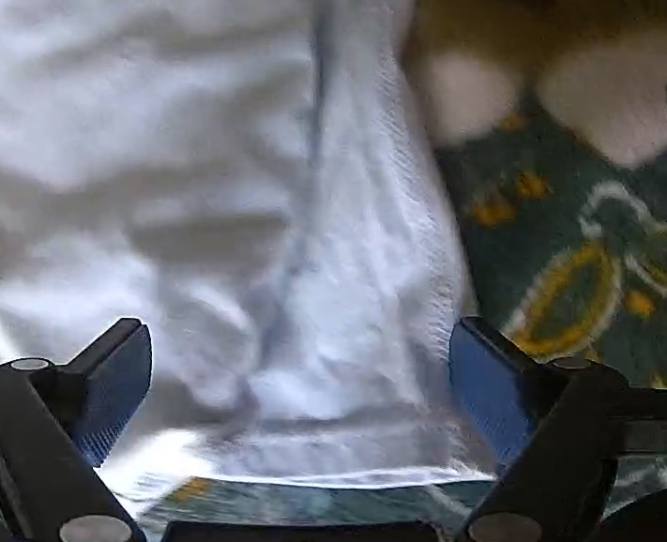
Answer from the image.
the point at column 238, row 323 depth from viewpoint (centimeters)	17.4
lens-to-point at column 49, row 232 distance (centimeters)	19.4
the point at column 175, row 256-the point at column 29, row 490 closer to camera	point at column 29, row 490
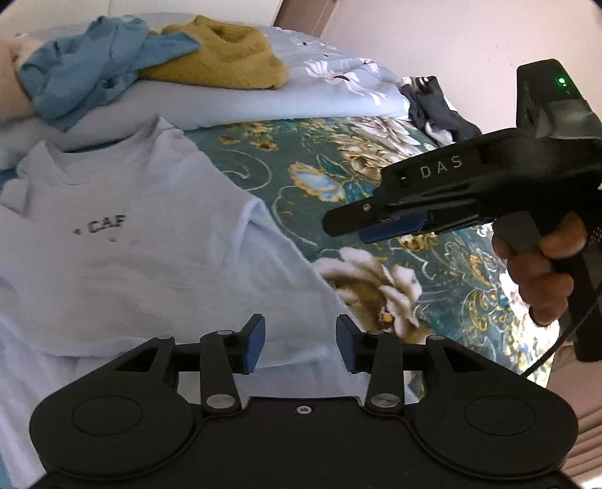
the point at column 202, row 247 depth from viewpoint (centimeters)	23.5
lens-to-point at column 201, row 193 distance (centimeters)	26.5
the point at column 427, row 225-the point at column 239, row 432 closer to camera	point at column 239, row 432
